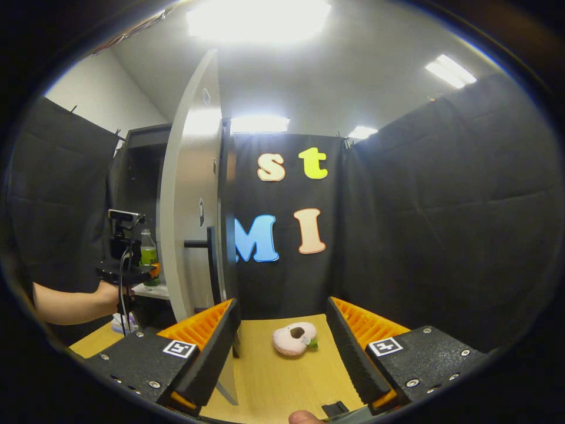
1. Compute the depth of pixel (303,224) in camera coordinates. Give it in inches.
42.3 inches.
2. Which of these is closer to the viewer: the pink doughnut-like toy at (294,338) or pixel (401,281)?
The pink doughnut-like toy at (294,338).
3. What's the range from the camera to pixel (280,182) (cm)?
116.2 centimetres.
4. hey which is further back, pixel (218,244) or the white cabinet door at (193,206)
Pixel (218,244).
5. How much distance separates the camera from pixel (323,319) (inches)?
29.7 inches.
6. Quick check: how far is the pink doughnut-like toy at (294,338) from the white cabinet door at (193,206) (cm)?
59.2 centimetres.
